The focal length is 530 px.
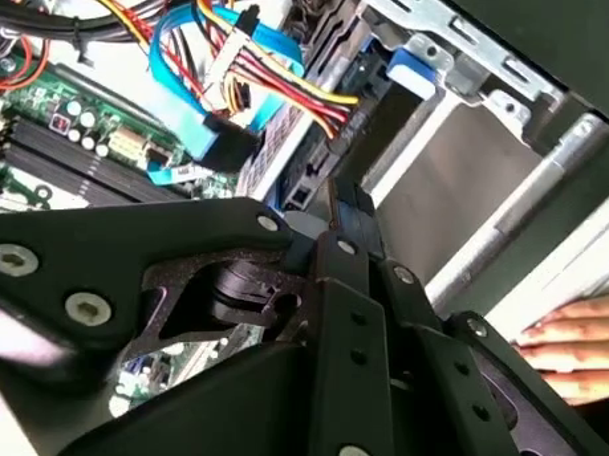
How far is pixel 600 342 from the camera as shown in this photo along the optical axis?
1.363ft

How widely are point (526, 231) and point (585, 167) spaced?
30mm

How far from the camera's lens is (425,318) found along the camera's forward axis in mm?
115

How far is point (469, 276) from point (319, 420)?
0.496 feet

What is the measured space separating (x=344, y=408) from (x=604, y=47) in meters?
0.146

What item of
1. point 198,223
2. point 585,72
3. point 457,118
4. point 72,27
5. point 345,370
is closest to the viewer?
point 345,370

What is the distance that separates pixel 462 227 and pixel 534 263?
56 mm

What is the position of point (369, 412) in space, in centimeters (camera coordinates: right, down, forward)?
(0.9, 2.6, 7.4)

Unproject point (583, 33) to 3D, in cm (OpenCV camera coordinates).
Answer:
(8.3, -5.8, 15.8)

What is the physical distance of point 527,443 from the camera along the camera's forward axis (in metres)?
0.103

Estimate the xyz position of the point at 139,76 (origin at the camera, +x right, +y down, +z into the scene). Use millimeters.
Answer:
(-101, -93, 325)

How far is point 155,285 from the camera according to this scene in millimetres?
92

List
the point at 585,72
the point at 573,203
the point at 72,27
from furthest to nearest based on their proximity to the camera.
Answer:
the point at 72,27, the point at 573,203, the point at 585,72

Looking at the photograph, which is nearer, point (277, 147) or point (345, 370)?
point (345, 370)

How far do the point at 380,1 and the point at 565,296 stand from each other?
36.3 cm

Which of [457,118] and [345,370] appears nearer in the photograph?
[345,370]

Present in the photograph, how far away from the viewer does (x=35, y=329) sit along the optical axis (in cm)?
6.4

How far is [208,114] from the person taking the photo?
0.433 ft

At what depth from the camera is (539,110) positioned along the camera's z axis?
0.590ft

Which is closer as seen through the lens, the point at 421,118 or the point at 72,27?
the point at 421,118

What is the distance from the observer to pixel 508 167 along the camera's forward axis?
0.234 m

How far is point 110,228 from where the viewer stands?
0.087 m

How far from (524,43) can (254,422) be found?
0.141 meters
